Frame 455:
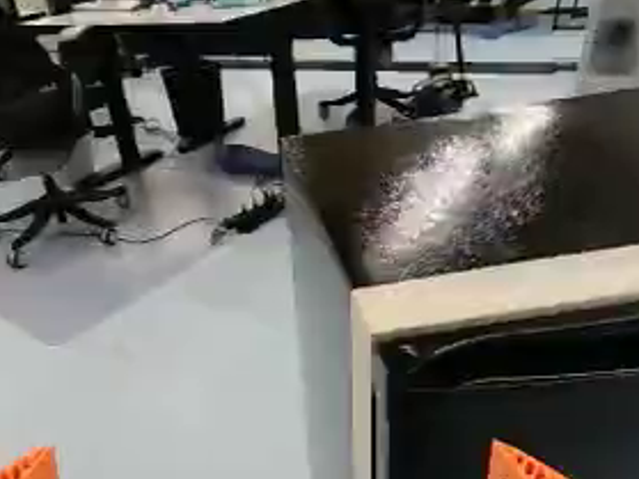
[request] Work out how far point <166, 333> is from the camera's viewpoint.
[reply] 1645 millimeters.
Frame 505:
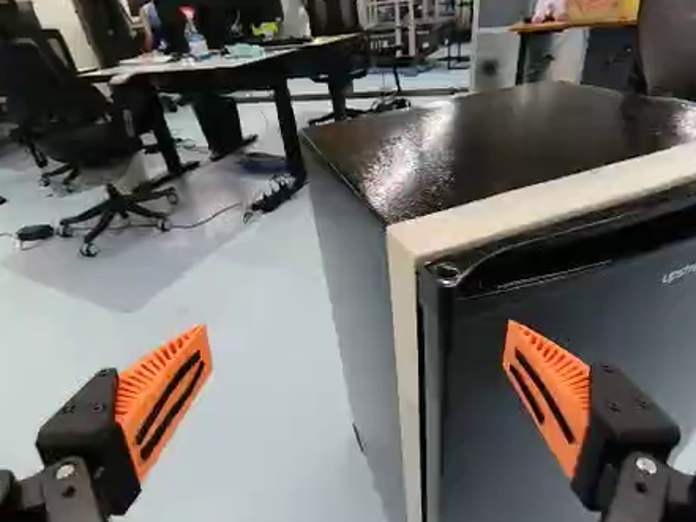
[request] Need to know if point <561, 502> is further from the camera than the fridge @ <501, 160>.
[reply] Yes.
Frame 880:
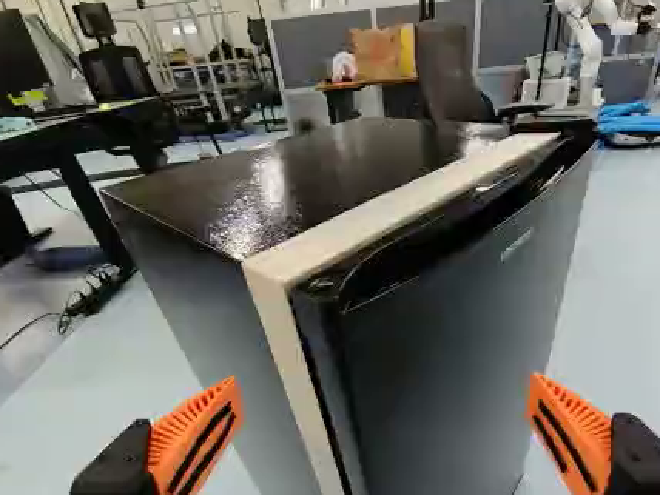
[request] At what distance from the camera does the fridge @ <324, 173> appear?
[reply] 400 millimeters.
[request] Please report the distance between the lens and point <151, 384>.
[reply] 1325 millimeters.
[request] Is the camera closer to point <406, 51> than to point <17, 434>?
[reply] No.
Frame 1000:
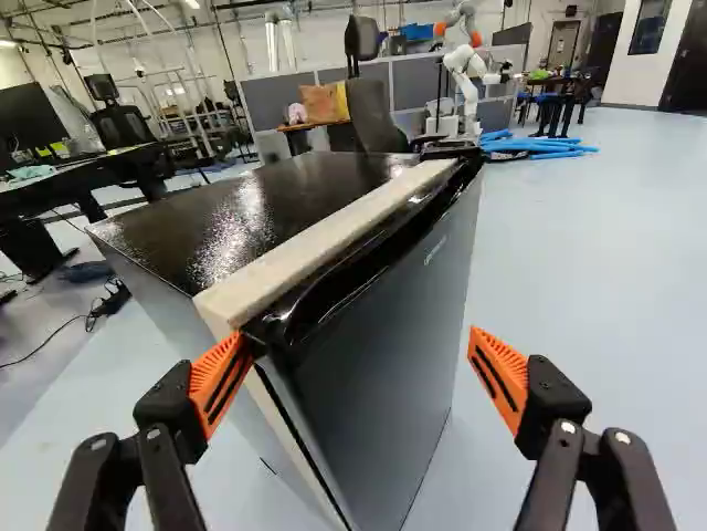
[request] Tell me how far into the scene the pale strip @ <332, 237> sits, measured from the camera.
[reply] 235 millimeters.
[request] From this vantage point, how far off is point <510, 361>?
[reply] 139 millimeters.
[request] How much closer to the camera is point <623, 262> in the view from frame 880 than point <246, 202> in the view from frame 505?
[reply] 774 millimeters.
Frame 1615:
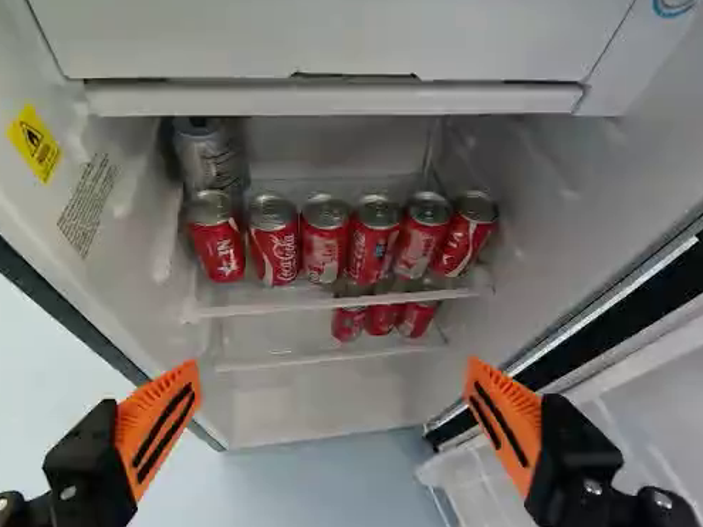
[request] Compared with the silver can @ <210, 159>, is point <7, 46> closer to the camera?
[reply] Yes.
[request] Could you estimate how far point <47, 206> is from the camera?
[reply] 180 millimeters.
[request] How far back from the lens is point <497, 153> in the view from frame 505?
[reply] 376 millimeters.
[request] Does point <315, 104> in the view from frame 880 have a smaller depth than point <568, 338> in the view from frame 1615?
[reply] No.
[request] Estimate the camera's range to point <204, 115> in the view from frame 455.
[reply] 3444 millimeters.
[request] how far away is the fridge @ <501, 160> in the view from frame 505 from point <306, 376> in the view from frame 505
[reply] 958 millimeters.
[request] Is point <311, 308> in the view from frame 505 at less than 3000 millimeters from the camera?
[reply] Yes.
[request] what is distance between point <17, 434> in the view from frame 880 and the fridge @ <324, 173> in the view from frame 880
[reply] 1452 millimeters.
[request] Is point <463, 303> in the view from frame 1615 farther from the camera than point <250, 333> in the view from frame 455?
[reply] No.
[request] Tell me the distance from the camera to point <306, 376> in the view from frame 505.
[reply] 1161 millimeters.
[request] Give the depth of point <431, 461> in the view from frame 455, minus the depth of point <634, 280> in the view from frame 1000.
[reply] -997 millimeters.
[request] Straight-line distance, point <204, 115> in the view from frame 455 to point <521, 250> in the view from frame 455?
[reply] 3263 millimeters.
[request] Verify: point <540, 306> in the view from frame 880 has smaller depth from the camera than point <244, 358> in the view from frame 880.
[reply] No.
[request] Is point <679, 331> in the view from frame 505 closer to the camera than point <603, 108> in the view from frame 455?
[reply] Yes.
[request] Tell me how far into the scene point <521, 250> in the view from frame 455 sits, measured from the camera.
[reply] 375 millimeters.
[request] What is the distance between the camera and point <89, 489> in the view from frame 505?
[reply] 102 millimeters.
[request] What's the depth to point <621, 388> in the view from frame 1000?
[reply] 875 millimeters.
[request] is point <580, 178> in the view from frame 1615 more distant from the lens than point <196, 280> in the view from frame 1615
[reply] No.
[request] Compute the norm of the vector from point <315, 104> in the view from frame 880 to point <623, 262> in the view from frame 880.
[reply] 2935 millimeters.
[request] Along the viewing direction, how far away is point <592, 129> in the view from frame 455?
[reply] 575 millimeters.
